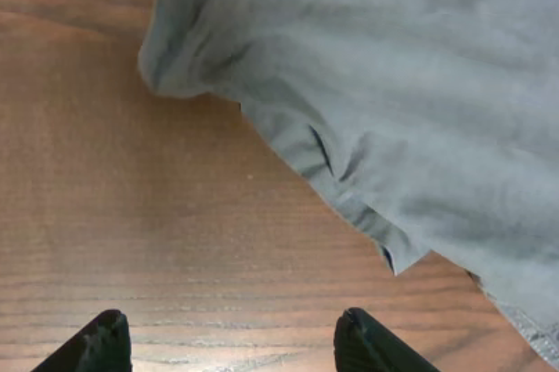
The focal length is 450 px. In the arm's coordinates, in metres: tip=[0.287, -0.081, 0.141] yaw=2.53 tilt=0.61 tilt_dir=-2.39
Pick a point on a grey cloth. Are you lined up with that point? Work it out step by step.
Grey cloth: at (439, 57)
Where the gripper would land if lowered vertically: (191, 274)
Error right in the picture ≈ 0.145 m
Error up in the picture ≈ 0.129 m
Picture right, in the arm's axes = (cos(yaw), sin(yaw)) = (cos(2.53), sin(2.53)) = (-0.819, 0.574)
Picture up, in the arm's axes = (-sin(yaw), cos(yaw)) = (-0.574, -0.819)
Move = error right × picture right + error up × picture up = 0.145 × (-0.819, 0.574) + 0.129 × (-0.574, -0.819) = (-0.193, -0.022) m
New position = tip + move = (0.287, -0.081) + (-0.193, -0.022) = (0.094, -0.103) m
Distance to move = √((-0.193)² + (-0.022)²) = 0.194 m
Lined up (within 0.02 m)? 0.194 ≥ 0.02, so no
